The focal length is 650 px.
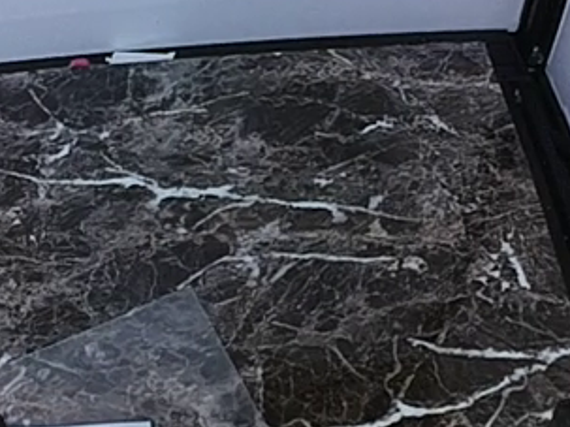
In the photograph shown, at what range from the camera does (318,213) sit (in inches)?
17.96

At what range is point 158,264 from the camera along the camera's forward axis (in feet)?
1.44

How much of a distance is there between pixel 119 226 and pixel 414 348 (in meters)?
0.22

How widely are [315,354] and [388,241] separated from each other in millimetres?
96

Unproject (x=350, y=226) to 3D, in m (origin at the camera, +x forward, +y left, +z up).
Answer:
(0.449, -0.046, -0.009)

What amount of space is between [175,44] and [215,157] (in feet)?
0.50

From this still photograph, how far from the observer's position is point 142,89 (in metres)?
0.53

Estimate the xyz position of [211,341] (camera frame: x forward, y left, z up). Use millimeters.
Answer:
(406, 46, -82)

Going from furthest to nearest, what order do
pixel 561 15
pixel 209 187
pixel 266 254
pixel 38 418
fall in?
pixel 561 15
pixel 209 187
pixel 266 254
pixel 38 418

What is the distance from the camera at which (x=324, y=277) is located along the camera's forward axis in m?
0.43

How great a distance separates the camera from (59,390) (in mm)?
387

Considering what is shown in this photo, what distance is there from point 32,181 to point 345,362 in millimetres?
275

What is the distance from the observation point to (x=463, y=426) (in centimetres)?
36.8

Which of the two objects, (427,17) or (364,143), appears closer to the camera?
(364,143)

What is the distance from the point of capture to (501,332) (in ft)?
1.31

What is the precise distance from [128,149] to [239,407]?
224mm

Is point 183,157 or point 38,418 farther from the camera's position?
point 183,157

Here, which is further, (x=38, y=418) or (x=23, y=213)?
(x=23, y=213)

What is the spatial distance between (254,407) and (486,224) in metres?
0.20

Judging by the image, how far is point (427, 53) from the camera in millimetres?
542

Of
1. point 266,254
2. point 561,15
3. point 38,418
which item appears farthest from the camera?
point 561,15

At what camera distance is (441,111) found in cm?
50.4

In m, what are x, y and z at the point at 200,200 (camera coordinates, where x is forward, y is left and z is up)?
(0.466, 0.061, 0.009)
